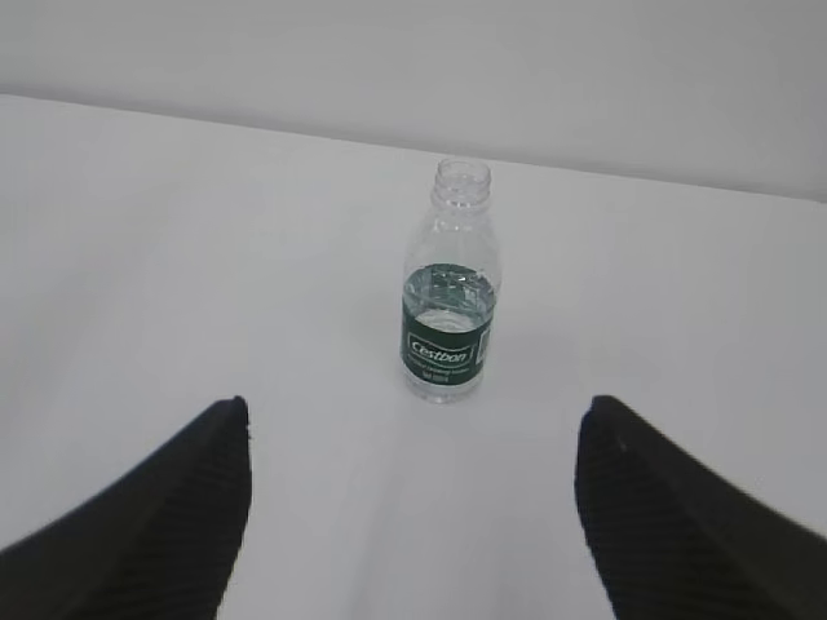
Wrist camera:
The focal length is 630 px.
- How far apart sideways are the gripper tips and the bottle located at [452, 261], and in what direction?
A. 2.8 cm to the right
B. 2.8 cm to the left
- A
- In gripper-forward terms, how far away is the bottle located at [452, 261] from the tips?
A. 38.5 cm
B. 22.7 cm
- B
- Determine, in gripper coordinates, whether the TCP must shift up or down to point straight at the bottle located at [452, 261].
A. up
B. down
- B
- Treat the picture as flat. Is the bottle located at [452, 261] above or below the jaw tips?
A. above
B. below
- A
